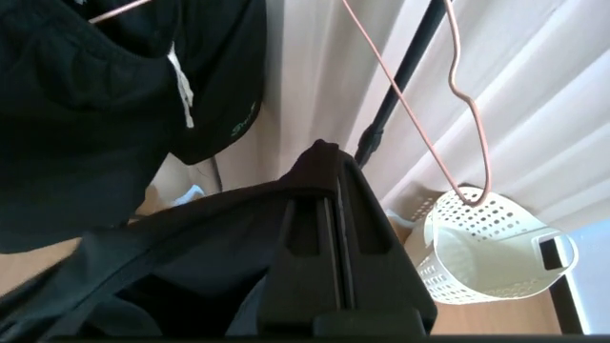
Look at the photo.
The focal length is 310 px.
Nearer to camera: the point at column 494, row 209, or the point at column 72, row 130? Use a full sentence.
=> Comparing the point at column 494, row 209 with the point at column 72, row 130, the nearer to the camera is the point at column 72, row 130.
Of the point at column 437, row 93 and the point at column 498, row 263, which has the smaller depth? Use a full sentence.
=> Comparing how far the point at column 437, row 93 and the point at column 498, row 263 are from the camera, the nearer is the point at column 437, row 93.
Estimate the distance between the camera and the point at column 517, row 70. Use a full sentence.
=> The image puts the point at column 517, row 70 at a depth of 0.616 m.
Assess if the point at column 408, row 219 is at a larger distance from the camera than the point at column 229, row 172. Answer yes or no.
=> yes
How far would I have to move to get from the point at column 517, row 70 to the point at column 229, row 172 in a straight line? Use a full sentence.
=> The distance separating the point at column 517, row 70 and the point at column 229, row 172 is roughly 0.830 m.
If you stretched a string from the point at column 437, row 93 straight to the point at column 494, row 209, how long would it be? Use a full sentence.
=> The distance separating the point at column 437, row 93 and the point at column 494, row 209 is roughly 0.676 m.
